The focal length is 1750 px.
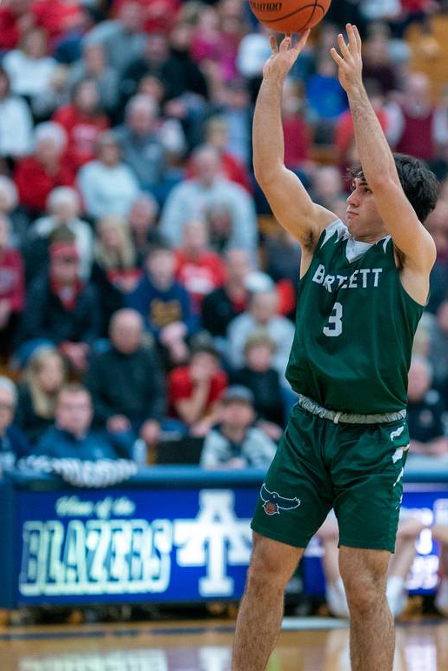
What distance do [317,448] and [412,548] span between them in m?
7.15

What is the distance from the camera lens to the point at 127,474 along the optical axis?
1250 cm

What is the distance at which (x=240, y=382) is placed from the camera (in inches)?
587

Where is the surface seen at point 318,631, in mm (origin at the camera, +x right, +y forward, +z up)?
(668, 12322, -2086)

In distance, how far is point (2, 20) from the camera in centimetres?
1788

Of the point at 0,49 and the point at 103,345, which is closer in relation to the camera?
the point at 103,345

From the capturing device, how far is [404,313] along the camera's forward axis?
239 inches

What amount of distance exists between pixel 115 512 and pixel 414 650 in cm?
256

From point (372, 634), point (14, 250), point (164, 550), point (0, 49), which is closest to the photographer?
point (372, 634)

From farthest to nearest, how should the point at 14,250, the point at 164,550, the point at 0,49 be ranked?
the point at 0,49
the point at 14,250
the point at 164,550

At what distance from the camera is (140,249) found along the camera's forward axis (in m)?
16.0

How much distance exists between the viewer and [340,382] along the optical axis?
601 centimetres

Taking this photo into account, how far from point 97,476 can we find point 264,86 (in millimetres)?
6445

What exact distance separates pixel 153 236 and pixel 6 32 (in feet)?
11.2

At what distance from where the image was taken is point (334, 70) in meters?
20.6

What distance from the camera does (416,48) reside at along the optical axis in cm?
2353

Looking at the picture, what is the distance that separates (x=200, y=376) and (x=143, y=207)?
1.91 m

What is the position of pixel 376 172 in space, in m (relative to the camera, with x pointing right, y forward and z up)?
(0.52, 5.90, 0.55)

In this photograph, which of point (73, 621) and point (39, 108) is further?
point (39, 108)

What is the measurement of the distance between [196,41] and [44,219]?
444cm

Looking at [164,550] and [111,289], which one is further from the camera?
[111,289]

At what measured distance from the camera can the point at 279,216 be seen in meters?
6.46

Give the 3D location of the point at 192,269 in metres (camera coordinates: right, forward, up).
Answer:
(-0.29, 16.26, 0.61)
